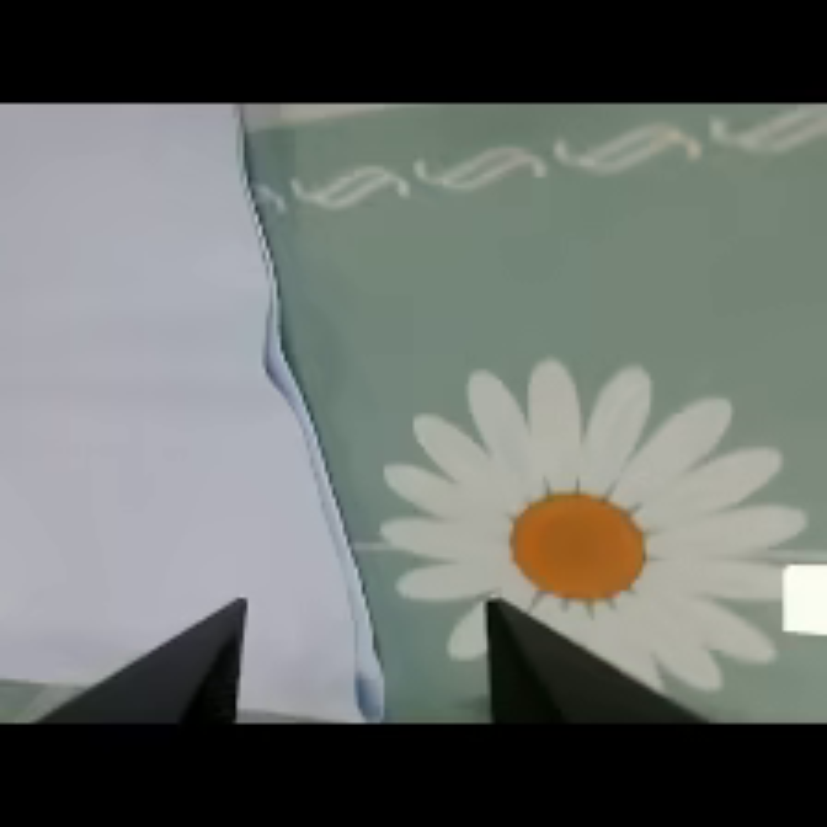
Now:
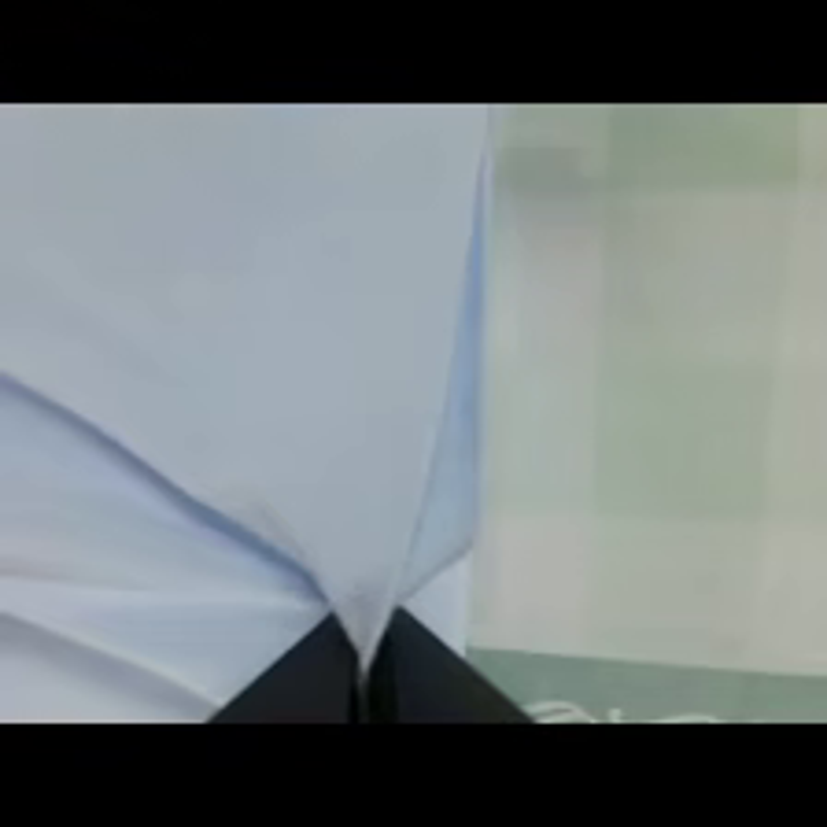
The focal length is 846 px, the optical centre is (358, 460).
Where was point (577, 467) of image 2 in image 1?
out of view
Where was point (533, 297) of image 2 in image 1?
out of view
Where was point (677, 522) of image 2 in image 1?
out of view
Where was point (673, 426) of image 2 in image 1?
out of view
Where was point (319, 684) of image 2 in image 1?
on the gripper
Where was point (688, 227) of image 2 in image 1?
out of view
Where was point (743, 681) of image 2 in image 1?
out of view
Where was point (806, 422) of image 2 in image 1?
out of view
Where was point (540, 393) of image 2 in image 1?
out of view
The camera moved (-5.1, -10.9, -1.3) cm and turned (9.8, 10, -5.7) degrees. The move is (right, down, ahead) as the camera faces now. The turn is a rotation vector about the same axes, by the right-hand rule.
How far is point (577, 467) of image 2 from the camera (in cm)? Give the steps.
In image 1: out of view, so can't triangulate
Depth by eye ≈ 21.5 cm
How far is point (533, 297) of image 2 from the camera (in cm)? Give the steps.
In image 1: out of view, so can't triangulate
Depth by eye ≈ 20.6 cm
